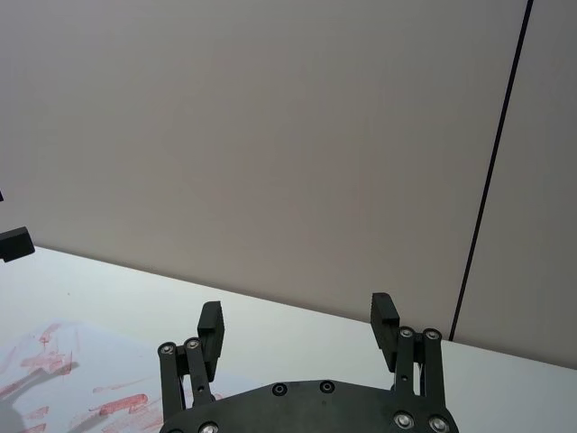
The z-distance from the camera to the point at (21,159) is 54.3 centimetres.
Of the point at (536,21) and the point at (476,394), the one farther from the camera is the point at (476,394).
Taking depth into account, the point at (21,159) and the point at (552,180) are 70.8 centimetres apart.
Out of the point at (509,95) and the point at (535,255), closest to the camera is the point at (509,95).
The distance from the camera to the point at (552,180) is 35.3 centimetres.
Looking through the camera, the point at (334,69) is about 36.2 centimetres away.
